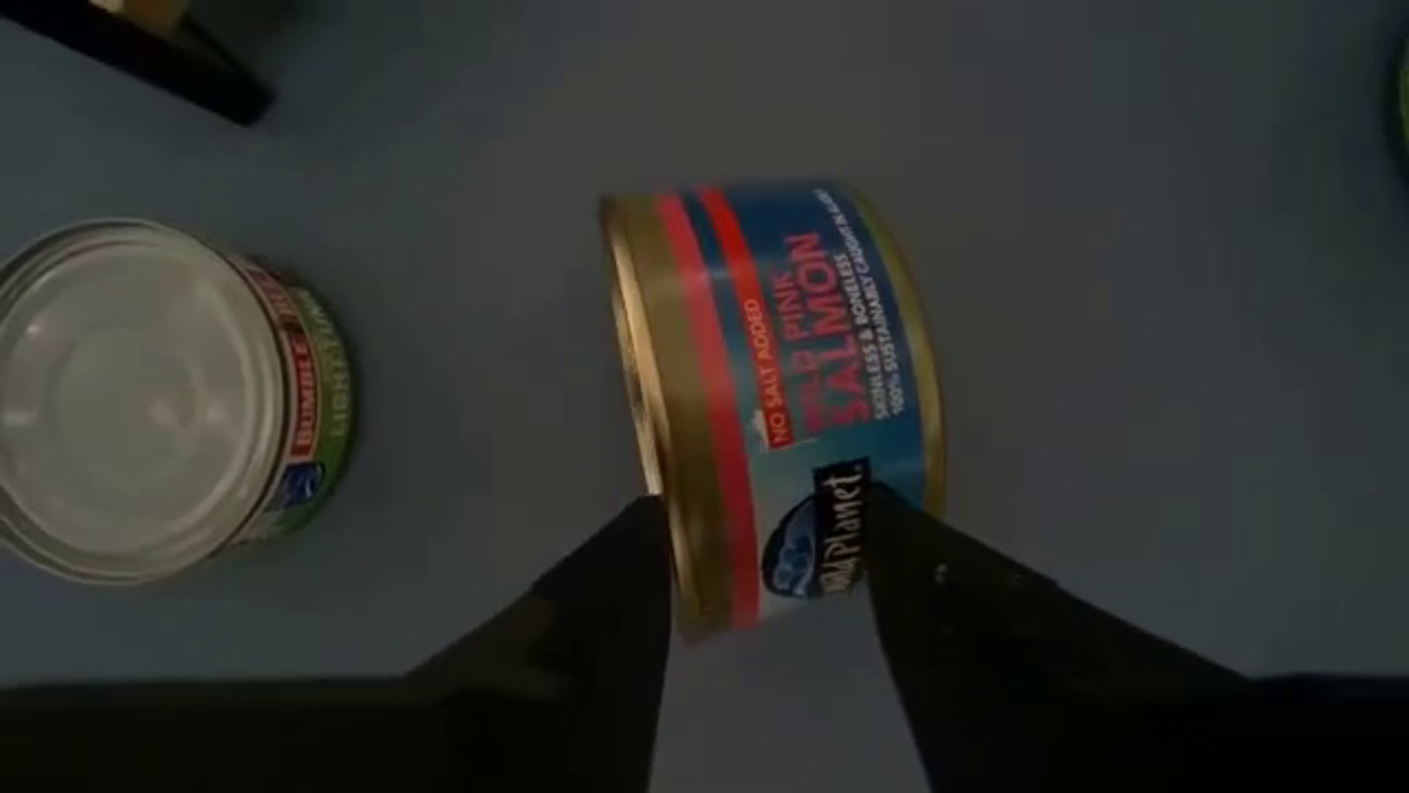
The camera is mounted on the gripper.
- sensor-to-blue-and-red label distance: 10.4 centimetres
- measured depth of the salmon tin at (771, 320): 10.1 centimetres
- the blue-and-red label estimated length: 6.6 centimetres
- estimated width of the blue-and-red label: 3.1 centimetres
